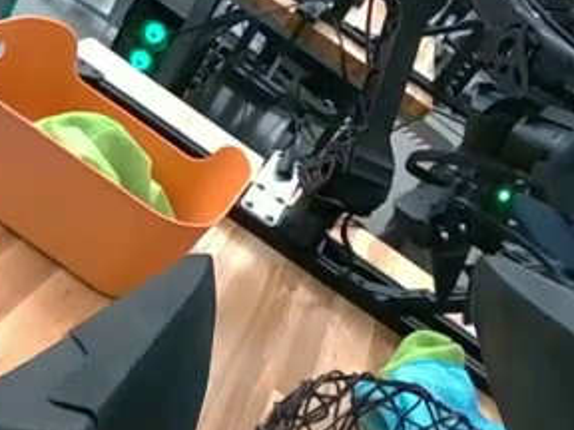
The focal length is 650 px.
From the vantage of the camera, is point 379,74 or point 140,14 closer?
point 379,74

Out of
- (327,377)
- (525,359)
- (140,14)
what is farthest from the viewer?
(140,14)

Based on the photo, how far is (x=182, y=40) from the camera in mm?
2155

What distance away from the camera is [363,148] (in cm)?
72.0

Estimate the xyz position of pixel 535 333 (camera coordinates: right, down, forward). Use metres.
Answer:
(0.033, 0.016, 0.086)

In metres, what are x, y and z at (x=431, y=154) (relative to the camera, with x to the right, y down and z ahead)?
(0.139, -0.059, 0.618)

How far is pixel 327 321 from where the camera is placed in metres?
0.743

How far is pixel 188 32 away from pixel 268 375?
171.8cm

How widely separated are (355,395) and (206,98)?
7.542 ft

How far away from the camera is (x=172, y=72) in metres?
2.231

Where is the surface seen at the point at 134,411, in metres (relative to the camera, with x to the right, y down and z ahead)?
(-0.016, 0.020, 0.068)

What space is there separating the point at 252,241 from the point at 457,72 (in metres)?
1.307

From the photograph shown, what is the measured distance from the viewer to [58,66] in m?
0.677

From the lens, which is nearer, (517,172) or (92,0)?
(517,172)

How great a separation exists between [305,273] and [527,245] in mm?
292

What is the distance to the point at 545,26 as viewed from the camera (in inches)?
21.76

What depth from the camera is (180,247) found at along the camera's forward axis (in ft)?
1.793

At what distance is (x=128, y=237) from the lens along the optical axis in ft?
1.749

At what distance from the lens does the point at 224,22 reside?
2.244 m

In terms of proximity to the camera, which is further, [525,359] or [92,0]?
[92,0]

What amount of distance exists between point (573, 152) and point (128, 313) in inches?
19.07

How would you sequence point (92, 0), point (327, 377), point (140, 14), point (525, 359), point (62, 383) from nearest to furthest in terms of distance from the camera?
point (62, 383)
point (525, 359)
point (327, 377)
point (140, 14)
point (92, 0)

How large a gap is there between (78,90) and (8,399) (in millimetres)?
673
